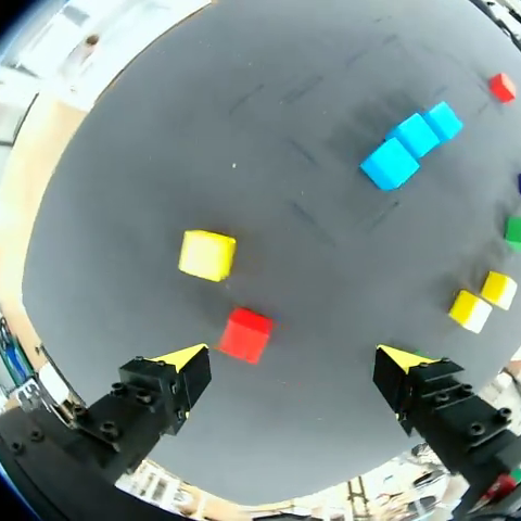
Prompt: Would the blue cube @ column 391, row 165 have to move leftward in the image to sit directly above or below the red cube @ column 249, row 330?
Response: yes

Prompt: If the photo is cropped starting at the upper edge, would the blue cube @ column 391, row 165 be removed before the yellow cube @ column 207, row 252?
Response: yes

Prompt: Between the claim that the red cube @ column 249, row 330 is further left than the blue cube @ column 391, row 165 and the claim that the blue cube @ column 391, row 165 is further left than the red cube @ column 249, row 330, which is correct, the first claim or the second claim?
Response: the first claim

